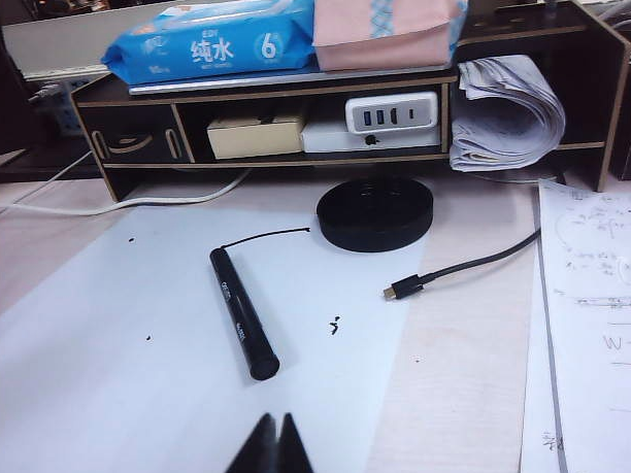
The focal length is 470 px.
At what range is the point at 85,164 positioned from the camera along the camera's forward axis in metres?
0.611

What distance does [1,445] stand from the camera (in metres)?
0.271

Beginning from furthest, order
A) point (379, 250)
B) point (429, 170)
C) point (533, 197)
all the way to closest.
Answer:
point (429, 170)
point (533, 197)
point (379, 250)

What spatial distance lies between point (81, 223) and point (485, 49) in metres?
0.433

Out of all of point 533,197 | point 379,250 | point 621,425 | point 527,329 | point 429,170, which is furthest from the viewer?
point 429,170

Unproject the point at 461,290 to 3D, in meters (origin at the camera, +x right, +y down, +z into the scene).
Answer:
(0.100, 0.037, 0.320)

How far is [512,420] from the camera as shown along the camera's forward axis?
23.6 cm

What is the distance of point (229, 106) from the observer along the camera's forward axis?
473mm

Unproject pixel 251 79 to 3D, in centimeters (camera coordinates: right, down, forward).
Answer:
(-5.6, -13.6, 41.0)

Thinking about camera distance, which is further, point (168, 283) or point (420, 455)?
point (168, 283)

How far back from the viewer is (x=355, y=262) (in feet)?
1.199

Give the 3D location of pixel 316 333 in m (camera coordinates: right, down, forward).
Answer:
(0.000, 0.064, 0.307)

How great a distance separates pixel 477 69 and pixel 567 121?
9.7 centimetres

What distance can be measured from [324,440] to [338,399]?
2.6 cm

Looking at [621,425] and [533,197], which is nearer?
[621,425]

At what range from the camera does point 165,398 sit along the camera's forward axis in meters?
0.282

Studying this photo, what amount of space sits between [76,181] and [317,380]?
0.454 m

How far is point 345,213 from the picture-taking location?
398 millimetres

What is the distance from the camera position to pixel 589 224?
35.8 centimetres

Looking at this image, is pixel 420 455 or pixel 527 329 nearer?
pixel 420 455

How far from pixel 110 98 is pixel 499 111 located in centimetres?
35.6

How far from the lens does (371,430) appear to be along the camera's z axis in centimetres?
24.4

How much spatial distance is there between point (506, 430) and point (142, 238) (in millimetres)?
348
